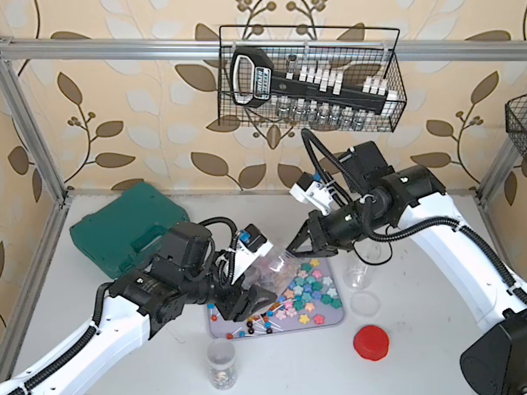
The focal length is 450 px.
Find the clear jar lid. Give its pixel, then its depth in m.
(365, 304), 1.012 m
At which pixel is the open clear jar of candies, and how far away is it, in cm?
(221, 355), 84.6 cm
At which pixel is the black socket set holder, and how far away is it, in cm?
(319, 95), 84.9 cm
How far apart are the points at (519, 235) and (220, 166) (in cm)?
79.6
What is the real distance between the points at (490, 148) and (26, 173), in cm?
118.0
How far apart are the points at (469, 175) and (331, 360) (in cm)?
67.3
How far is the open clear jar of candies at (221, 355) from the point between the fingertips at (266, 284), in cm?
17.7
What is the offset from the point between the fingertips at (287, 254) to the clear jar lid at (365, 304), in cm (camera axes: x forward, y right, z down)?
22.2, 20.0, 12.1
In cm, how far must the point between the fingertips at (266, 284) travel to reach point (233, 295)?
10.5
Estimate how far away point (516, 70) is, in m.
0.983
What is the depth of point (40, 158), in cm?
113.8
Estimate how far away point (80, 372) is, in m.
0.471
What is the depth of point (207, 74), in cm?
98.5
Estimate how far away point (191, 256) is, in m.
0.622
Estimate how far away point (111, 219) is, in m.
1.128
